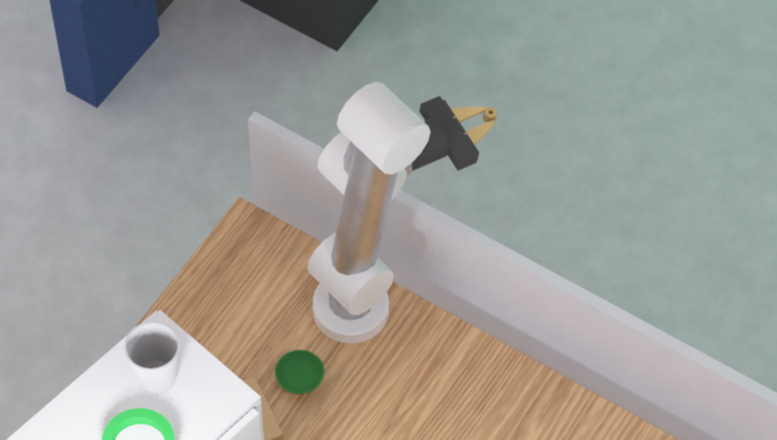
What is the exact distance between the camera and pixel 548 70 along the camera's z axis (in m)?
5.282

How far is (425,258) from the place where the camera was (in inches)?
154.65

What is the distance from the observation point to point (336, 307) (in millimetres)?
3837

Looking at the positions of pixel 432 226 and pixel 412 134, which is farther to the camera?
pixel 432 226

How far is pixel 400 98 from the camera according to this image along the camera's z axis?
17.180 ft

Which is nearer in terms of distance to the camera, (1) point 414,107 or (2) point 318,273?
(2) point 318,273

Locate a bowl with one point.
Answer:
[299,371]

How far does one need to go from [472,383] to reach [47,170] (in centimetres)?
161.1

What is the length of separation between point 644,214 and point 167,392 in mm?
1889

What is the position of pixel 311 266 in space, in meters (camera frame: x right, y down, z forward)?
(-0.125, 0.075, 3.788)

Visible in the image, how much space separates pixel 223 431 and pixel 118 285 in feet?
5.306

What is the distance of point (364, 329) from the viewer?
384.7cm

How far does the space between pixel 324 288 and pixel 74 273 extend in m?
1.235

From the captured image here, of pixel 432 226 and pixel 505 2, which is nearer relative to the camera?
pixel 432 226

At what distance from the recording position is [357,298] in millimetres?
3751

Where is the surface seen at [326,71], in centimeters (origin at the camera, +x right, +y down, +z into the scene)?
(-14.0, -33.6, 527.5)

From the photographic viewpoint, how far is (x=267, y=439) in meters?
3.745

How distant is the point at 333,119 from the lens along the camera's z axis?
204.90 inches
